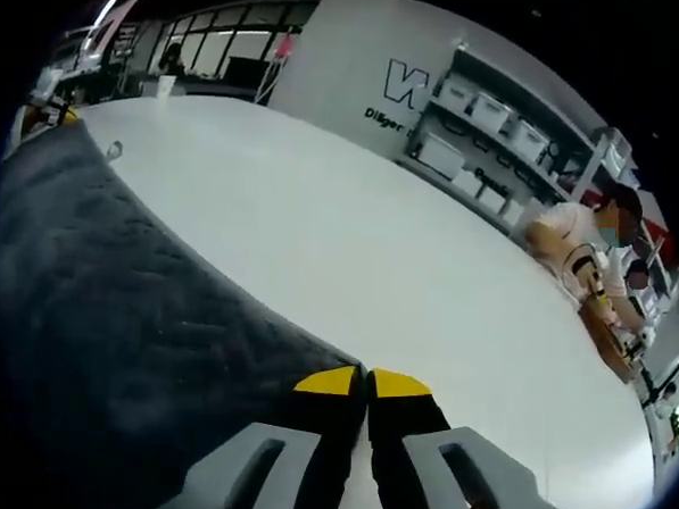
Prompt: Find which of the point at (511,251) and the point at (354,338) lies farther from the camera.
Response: The point at (511,251)

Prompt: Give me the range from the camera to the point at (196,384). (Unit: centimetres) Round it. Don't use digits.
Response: Eight centimetres

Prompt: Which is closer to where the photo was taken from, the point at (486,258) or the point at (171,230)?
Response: The point at (171,230)

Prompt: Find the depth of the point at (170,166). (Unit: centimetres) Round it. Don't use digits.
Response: Twenty-three centimetres

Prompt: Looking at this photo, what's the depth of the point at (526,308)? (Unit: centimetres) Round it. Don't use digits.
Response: Twenty-four centimetres

